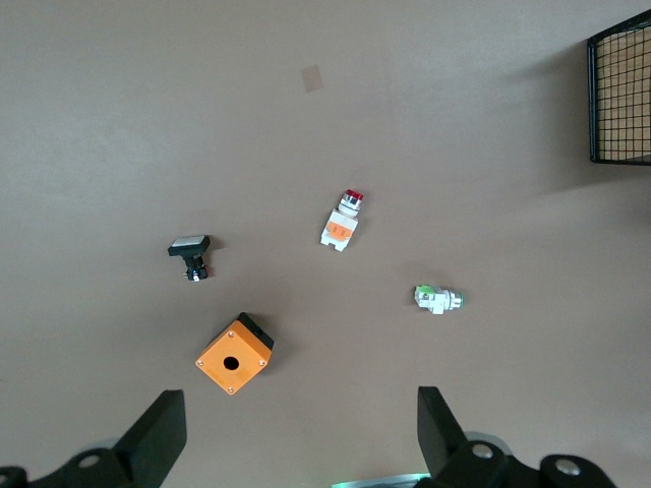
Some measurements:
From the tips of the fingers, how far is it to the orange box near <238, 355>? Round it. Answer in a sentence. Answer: The gap from the gripper tips to the orange box near <238, 355> is around 16 in.
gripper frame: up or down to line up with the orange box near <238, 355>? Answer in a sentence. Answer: To aim directly at the orange box near <238, 355>, the end effector must shift, in its own frame, down.
